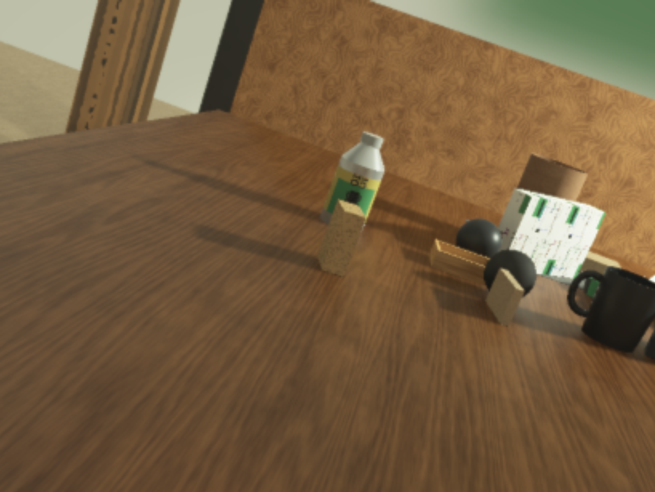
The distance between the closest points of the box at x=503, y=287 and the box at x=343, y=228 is 7.7 inches.
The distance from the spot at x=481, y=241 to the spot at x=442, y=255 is 4.3 inches.
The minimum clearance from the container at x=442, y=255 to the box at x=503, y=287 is 3.4 inches.
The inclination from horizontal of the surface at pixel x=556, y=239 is 90°.
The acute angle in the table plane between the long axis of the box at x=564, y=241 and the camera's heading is 45°.
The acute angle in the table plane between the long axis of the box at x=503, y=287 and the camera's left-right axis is 88°.
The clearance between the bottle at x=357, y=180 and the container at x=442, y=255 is 4.0 inches.
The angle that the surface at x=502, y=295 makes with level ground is 89°.
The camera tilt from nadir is 77°.
